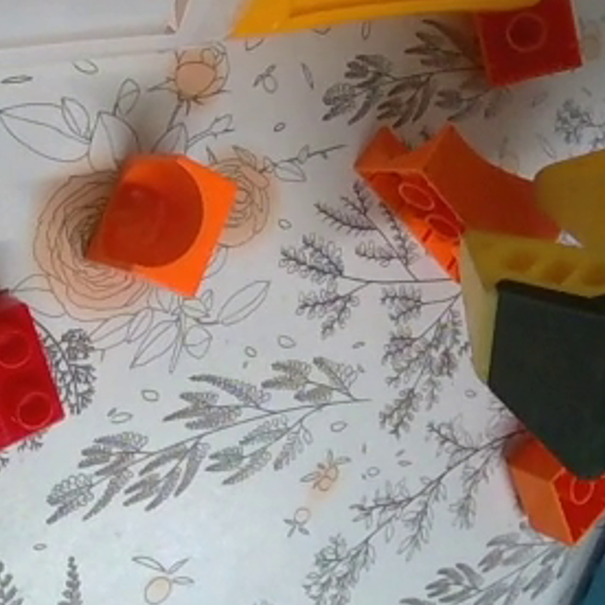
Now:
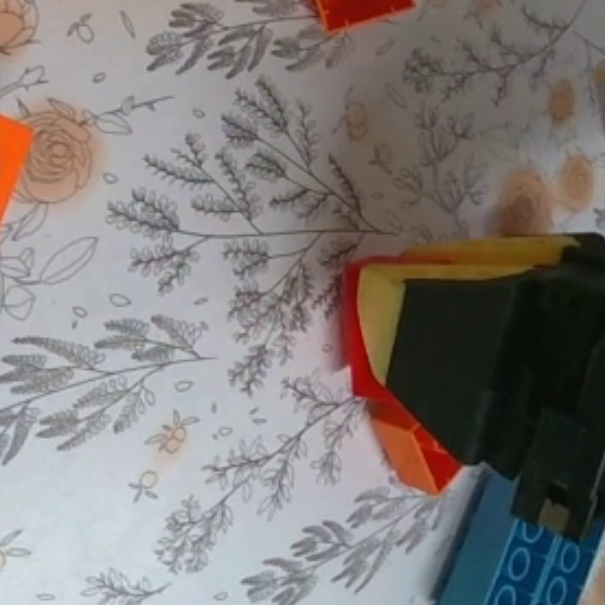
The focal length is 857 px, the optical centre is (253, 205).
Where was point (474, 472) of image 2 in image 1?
[600, 522]
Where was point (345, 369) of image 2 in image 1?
[485, 415]
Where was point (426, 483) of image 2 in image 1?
[560, 533]
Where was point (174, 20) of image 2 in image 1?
[349, 72]
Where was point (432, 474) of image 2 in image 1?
[569, 525]
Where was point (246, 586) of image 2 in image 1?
out of view
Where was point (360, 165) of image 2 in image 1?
hidden
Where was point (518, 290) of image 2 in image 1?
moved
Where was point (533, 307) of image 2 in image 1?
moved
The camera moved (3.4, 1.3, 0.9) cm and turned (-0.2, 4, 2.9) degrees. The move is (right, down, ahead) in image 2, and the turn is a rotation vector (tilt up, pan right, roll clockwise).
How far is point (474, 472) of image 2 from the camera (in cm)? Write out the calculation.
In image 1: (600, 522)
Lens distortion: small
With the camera's turn undone = (600, 522) rotated by (0.2, -4, -2.9) degrees = (547, 495)
Shift in x = 547 - 474 = 73 px
Pixels from centre = 547 - 253 = 294 px
Depth = (focal length * move right - pixels from centre * move ahead) / shift = (857 * 3.4 - 294 * 0.9) / 73 = (2913.8 - 264.6) / 73 = 2649.2 / 73 = 36.3 cm
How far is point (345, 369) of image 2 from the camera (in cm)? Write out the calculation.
In image 1: (485, 415)
Lens distortion: small
With the camera's turn undone = (485, 415) rotated by (0.2, -4, -2.9) degrees = (432, 398)
Shift in x = 432 - 345 = 87 px
Pixels from centre = 432 - 253 = 179 px
Depth = (focal length * move right - pixels from centre * move ahead) / shift = (857 * 3.4 - 179 * 0.9) / 87 = (2913.8 - 161.1) / 87 = 2752.7 / 87 = 31.6 cm
